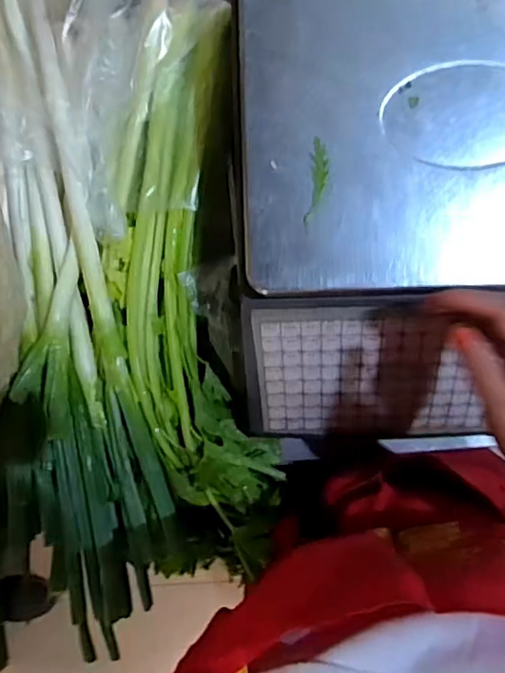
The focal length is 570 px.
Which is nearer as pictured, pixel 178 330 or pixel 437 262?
pixel 437 262

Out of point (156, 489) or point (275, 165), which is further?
point (156, 489)

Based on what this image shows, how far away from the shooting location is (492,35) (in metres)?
0.415

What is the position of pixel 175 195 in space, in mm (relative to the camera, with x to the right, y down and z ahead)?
(-74, -136, 548)

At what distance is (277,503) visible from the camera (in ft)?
1.853

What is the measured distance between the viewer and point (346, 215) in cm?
42.7

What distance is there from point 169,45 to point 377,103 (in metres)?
0.235

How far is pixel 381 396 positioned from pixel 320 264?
161mm

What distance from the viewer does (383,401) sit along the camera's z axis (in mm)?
527

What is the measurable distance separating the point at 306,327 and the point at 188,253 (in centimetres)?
14.9

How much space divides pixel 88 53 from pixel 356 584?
52.3cm

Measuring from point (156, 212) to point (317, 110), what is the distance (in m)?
0.195

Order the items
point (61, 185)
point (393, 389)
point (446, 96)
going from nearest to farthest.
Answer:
1. point (446, 96)
2. point (393, 389)
3. point (61, 185)

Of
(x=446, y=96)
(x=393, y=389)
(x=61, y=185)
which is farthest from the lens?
(x=61, y=185)

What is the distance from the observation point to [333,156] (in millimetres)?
426

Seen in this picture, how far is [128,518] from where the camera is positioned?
0.567 m

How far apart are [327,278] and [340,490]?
0.672 ft

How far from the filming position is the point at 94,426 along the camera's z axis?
559mm

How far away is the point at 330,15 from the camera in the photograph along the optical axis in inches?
16.59

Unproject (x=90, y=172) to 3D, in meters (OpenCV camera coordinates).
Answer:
(-0.157, -0.160, 0.555)

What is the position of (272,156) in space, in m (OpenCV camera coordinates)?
(0.015, -0.137, 0.427)

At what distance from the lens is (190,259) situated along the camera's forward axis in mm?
549

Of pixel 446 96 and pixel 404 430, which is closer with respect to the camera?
pixel 446 96
